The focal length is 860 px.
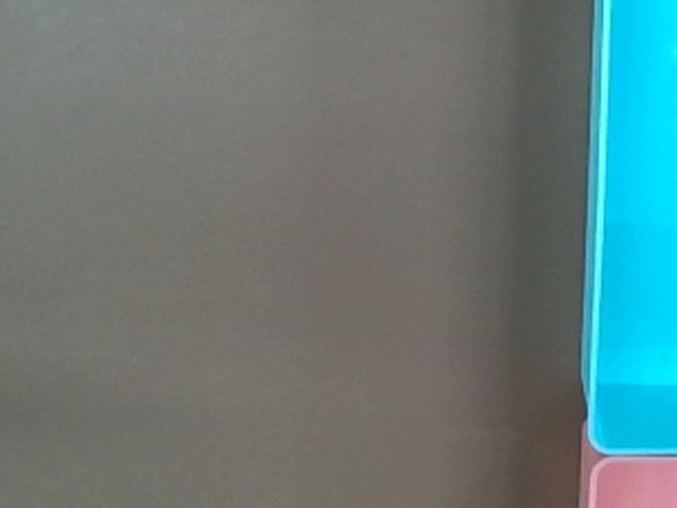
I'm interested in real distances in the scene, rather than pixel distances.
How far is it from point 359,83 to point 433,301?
15.8cm

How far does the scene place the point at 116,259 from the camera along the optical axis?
629 mm

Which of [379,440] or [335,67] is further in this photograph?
[379,440]

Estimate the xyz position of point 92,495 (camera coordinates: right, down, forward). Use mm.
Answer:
(-178, 177, 664)

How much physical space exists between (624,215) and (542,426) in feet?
0.54

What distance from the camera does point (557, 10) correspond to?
0.56 m

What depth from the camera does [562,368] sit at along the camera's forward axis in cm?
59.9

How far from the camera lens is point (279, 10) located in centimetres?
58.3

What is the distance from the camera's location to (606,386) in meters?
0.59

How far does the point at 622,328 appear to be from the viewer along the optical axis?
58.8 centimetres

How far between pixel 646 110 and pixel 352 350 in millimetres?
264

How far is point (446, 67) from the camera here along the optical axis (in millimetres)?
574

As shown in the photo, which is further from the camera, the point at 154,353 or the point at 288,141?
the point at 154,353

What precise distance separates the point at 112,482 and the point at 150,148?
247 mm

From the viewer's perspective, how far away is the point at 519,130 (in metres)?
0.57

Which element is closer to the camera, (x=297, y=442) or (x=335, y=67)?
(x=335, y=67)

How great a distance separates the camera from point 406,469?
24.70 inches

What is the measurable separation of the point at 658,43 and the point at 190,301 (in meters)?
0.37

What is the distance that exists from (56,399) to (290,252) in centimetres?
20.3

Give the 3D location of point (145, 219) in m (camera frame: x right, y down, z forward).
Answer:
(-0.131, -0.024, 0.621)

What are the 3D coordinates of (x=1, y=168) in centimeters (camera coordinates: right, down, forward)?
(-22.9, -5.9, 62.9)
